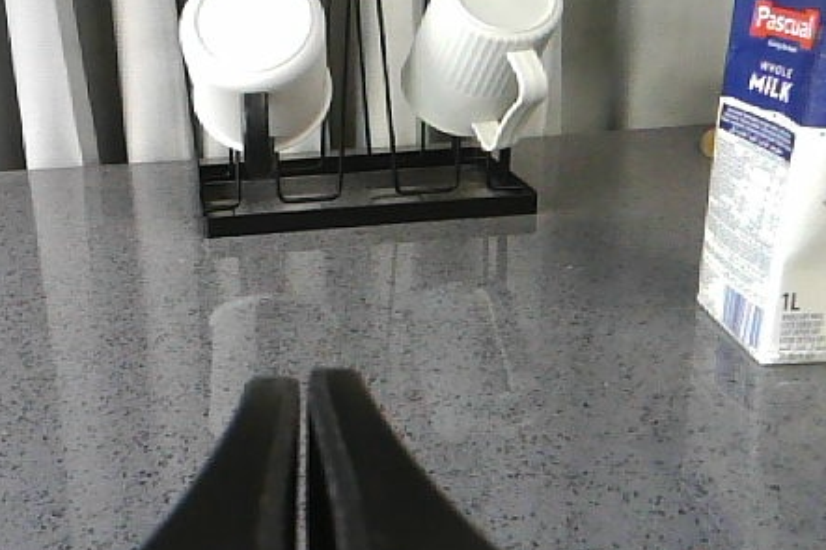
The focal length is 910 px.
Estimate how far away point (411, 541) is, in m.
0.075
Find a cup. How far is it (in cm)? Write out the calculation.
Position in the image: (476, 79)
Edge pixels: (422, 16), (544, 69)
Size in pixels = √((544 − 422)² + (69 − 16)²) = 133 px
Physical size ≈ 8.2 cm
Depth = focal length × physical size ÷ size in pixels = 910 × 8.2 ÷ 133 = 56.1 cm
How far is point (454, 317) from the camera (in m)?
0.465
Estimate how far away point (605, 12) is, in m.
0.818
